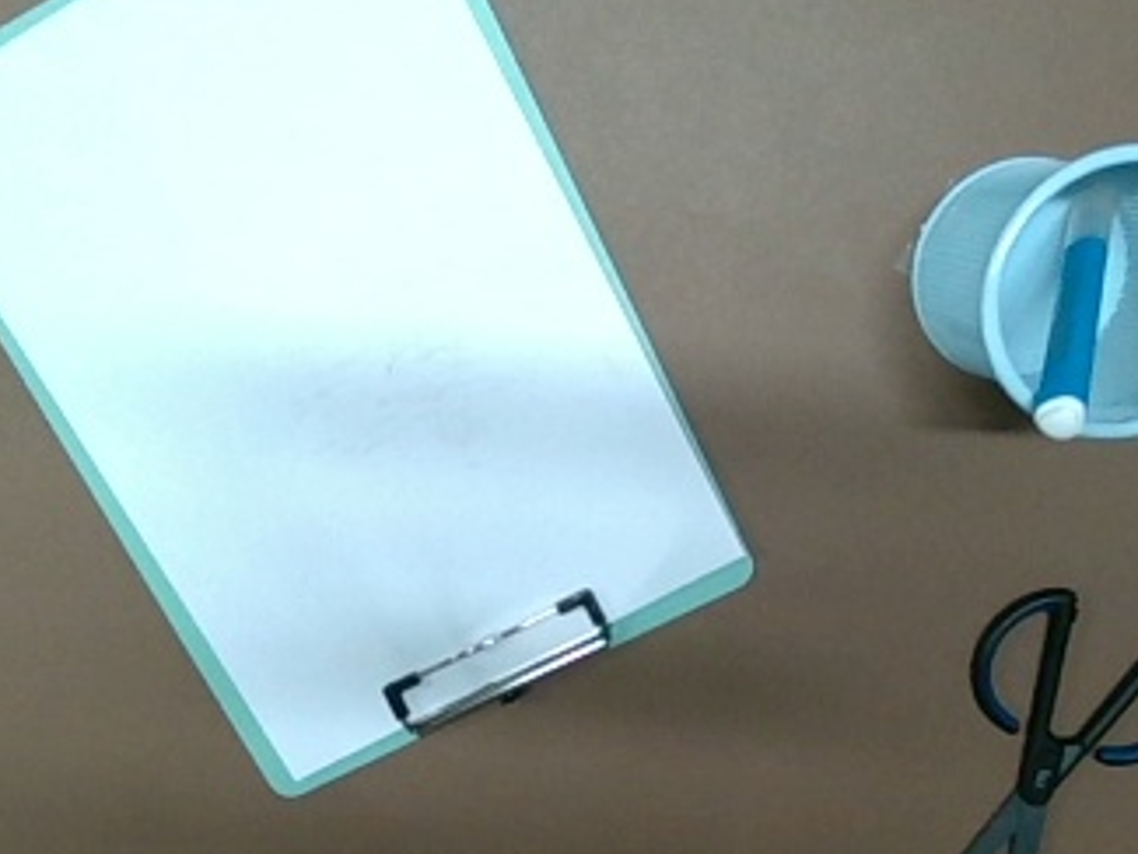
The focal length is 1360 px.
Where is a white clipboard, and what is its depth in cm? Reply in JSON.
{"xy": [250, 197], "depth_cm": 50.2}
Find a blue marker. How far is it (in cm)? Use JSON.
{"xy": [1069, 372], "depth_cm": 42.2}
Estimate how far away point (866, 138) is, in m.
0.496
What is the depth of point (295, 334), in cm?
51.7
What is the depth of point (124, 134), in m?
0.495
